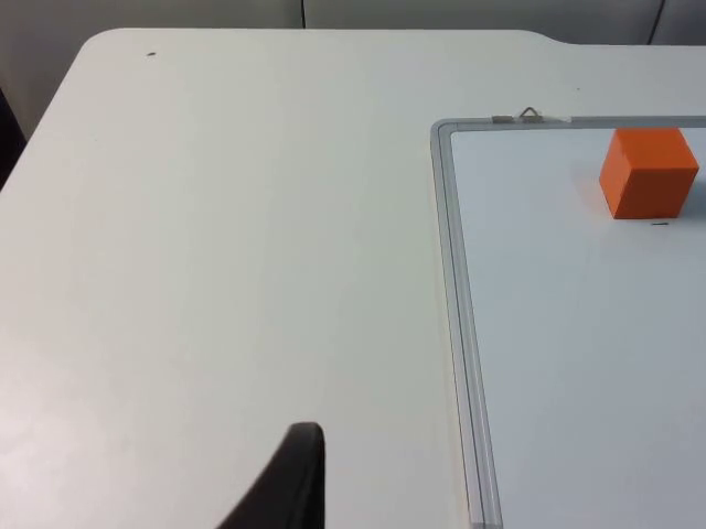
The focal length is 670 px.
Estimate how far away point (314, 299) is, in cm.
49.2
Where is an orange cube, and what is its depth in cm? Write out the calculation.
Position in the image: (651, 168)
Edge pixels: (649, 129), (649, 217)
Apparent size = 217 - 129 = 88 px
Real size ≈ 6.7 cm
Depth = focal length * real size / apparent size = 670 * 6.7 / 88 = 51.0 cm
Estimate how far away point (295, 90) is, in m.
0.674
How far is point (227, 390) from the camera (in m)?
0.442
